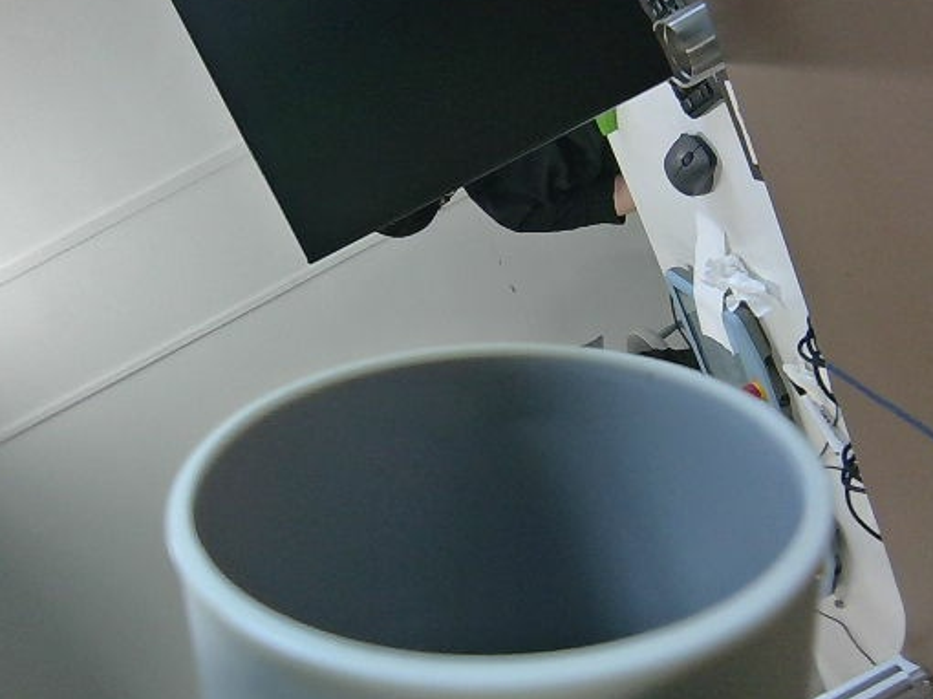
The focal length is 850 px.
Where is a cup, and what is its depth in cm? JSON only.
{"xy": [471, 540], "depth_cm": 14.8}
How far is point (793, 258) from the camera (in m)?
0.695
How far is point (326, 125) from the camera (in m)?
0.643
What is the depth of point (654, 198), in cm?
129.1
